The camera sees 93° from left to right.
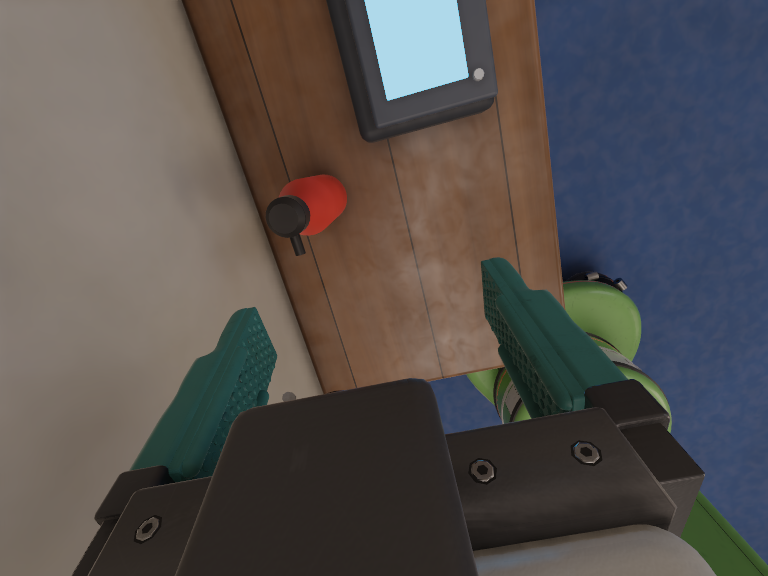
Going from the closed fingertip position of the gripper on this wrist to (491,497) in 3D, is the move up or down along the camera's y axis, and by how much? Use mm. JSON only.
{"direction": "down", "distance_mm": 24}

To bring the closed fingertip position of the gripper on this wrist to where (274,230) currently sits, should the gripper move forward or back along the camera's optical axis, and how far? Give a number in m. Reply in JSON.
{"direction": "forward", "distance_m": 0.162}

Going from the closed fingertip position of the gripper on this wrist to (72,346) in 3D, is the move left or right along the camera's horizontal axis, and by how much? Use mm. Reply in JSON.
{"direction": "left", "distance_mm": 177}

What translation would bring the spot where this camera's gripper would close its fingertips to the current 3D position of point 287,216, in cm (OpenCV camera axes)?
(-7.9, -7.2, 15.6)

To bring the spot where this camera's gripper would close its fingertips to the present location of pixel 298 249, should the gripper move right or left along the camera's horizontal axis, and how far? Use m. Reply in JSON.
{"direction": "left", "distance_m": 0.074}

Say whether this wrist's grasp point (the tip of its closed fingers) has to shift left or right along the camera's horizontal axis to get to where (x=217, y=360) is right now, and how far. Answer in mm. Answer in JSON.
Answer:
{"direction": "left", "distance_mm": 52}

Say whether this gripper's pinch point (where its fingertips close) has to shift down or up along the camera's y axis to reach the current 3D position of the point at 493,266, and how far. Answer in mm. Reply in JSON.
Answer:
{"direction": "up", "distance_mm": 18}

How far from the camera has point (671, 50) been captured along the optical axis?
1.054 meters

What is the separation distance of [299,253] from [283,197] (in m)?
0.051

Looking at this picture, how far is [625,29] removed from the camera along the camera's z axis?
1.041m

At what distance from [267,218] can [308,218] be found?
0.036 m

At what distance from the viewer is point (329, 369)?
0.582 m

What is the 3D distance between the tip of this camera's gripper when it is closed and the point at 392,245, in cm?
36.1

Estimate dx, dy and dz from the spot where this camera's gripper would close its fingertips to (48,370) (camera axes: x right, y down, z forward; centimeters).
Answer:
(-17.6, 3.5, 3.8)

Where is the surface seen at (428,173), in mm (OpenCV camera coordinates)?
(58, -150, 478)

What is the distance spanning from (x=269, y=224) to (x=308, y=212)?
3.6 centimetres

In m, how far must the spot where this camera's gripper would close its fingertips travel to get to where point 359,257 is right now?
0.367

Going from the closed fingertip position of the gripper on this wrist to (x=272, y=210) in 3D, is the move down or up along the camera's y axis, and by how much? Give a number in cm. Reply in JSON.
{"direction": "up", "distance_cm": 7.7}

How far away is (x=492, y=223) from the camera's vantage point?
496 mm

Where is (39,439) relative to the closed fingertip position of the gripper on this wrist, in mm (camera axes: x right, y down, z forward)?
(-170, 67, 27)
